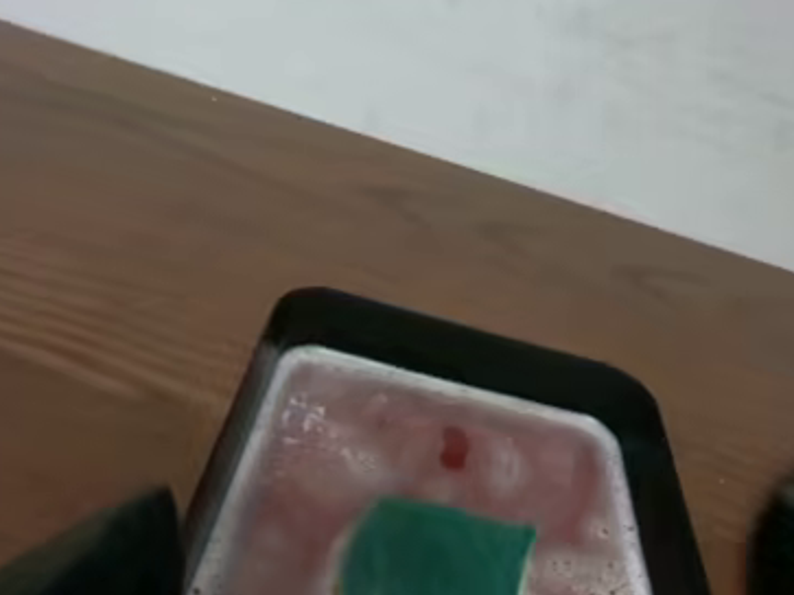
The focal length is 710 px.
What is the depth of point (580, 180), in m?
0.59
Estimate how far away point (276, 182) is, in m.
0.47
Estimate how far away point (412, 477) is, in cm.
29.8
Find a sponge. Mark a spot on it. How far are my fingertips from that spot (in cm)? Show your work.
Where the fingertips would meet: at (464, 523), depth ≈ 9.5 cm
Sponge: at (434, 578), depth ≈ 23.8 cm
Forward = object depth - fingertip depth = 23.8 - 9.5 = 14.3 cm
Right of the fingertips ≈ -1.2 cm
Down from the fingertips ≈ 6.9 cm
Distance = √(forward² + right² + down²) = √(14.3² + (-1.2)² + 6.9²) = 15.9 cm
